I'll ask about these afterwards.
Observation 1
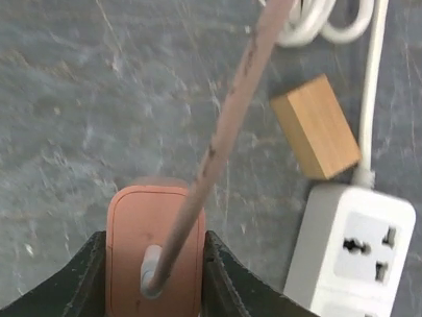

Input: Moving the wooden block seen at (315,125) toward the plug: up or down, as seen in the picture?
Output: Down.
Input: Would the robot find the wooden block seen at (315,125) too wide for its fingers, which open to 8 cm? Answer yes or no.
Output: No.
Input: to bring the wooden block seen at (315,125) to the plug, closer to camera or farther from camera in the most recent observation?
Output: Closer.
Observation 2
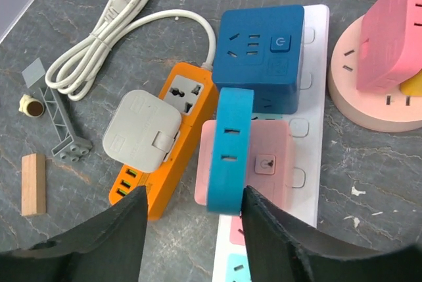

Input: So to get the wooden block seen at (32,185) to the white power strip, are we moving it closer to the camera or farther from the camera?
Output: Closer.
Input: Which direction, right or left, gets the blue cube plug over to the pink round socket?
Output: Right.
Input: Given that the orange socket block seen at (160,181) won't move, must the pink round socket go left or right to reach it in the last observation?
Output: Left.
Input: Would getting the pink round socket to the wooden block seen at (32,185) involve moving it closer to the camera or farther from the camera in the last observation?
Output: Farther.
